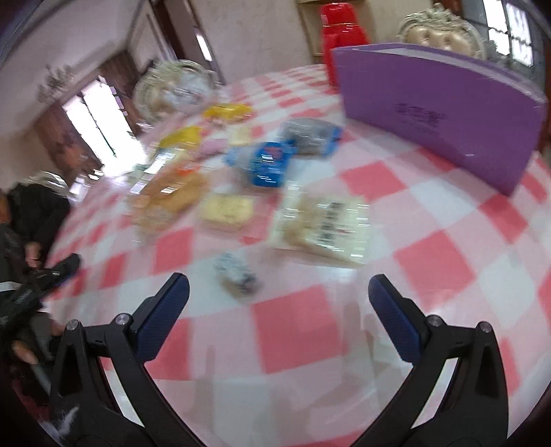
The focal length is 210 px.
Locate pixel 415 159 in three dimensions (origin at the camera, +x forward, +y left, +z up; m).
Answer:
(0.206, -0.160, 0.065)

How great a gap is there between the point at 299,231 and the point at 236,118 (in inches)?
13.03

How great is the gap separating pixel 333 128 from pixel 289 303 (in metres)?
0.23

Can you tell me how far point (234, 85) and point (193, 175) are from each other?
796 mm

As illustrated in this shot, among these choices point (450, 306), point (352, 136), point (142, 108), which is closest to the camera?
point (450, 306)

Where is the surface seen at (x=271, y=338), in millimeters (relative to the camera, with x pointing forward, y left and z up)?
(125, 5, -83)

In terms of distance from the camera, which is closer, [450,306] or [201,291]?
[450,306]

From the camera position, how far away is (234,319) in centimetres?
14.1

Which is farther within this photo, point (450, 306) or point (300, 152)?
point (300, 152)

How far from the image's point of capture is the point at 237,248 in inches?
7.42

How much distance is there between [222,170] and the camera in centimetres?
29.3

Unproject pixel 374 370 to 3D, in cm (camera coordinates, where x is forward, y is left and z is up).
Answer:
(9.2, -5.7, -9.3)

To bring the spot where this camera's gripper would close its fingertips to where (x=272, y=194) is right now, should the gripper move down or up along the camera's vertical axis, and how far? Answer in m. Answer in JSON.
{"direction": "up", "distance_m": 0.058}

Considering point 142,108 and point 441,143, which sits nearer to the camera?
point 441,143

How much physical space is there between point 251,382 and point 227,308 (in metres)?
0.06

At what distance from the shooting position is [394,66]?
16.9cm

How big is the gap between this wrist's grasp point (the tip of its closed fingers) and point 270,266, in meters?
0.04

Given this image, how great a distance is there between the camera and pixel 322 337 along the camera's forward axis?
0.12 metres

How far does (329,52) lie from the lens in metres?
0.37

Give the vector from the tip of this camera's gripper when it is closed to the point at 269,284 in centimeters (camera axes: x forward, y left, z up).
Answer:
(2.7, 0.9, -1.7)

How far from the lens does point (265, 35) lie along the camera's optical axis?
0.96 m

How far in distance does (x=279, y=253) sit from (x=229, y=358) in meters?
0.09

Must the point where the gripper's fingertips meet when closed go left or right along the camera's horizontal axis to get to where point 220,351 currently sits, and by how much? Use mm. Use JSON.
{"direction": "left", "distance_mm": 43}

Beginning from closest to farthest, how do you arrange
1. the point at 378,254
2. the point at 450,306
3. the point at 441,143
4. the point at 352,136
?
the point at 450,306 < the point at 378,254 < the point at 441,143 < the point at 352,136

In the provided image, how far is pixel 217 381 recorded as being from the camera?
0.356 ft

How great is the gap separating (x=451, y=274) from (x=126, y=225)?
406 mm

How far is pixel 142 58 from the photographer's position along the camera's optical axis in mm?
2288
